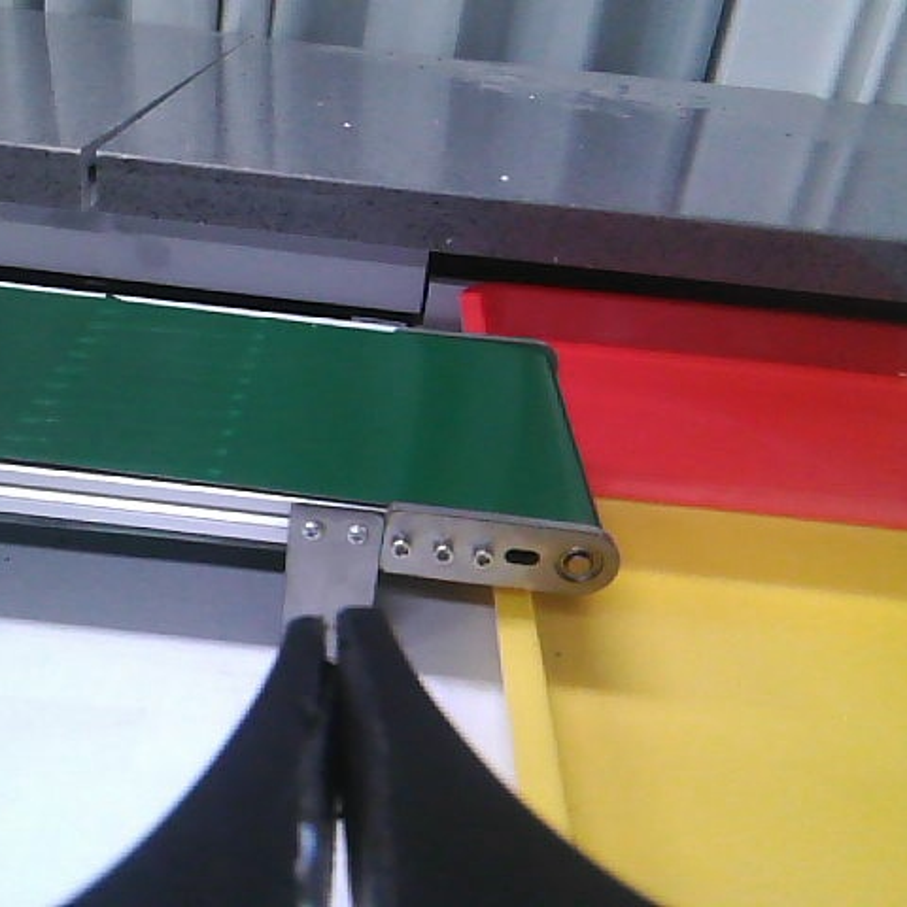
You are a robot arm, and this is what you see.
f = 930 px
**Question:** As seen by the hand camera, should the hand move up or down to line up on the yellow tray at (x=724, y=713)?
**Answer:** down

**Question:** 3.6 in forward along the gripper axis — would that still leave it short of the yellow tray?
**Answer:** Yep.

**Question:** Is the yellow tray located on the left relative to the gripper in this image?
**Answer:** Nope.

